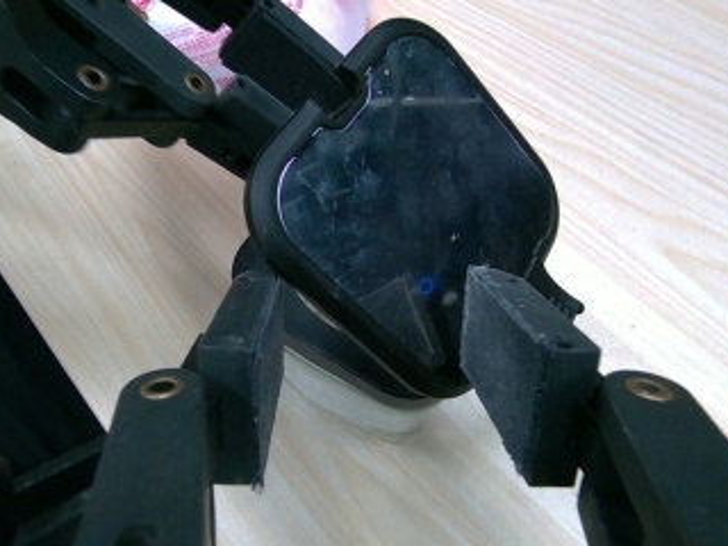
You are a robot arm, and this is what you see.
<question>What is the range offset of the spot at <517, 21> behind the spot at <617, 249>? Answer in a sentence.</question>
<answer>Along the optical axis, the spot at <517, 21> is offset behind the spot at <617, 249> by 0.074 meters.</answer>
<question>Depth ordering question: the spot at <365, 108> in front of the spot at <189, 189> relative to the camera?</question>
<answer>Yes.</answer>
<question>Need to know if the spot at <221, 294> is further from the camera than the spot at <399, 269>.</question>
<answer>Yes.</answer>
